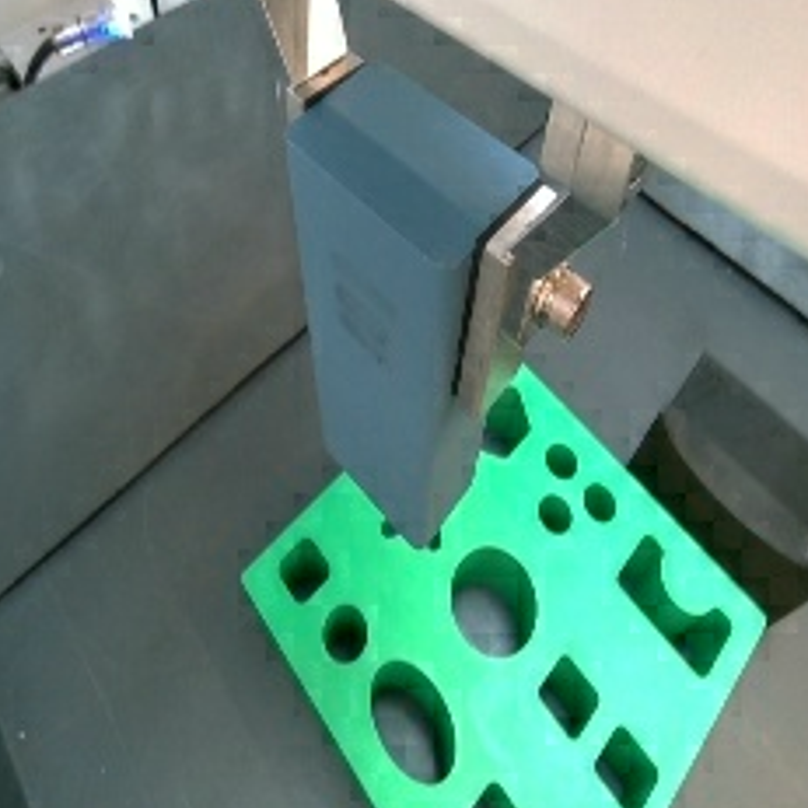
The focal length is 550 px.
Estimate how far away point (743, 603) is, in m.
0.336
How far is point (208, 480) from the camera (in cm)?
42.7
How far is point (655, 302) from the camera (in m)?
0.511
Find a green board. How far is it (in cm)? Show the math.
Pixel: (578, 729)
Endpoints: (364, 785), (655, 507)
Size in pixels = sqrt((655 - 364)^2 + (785 - 507)^2) = 402 px
Actual size: about 22.9 cm
Depth = focal length * actual size / size in pixels = 550 * 22.9 / 402 = 31.3 cm
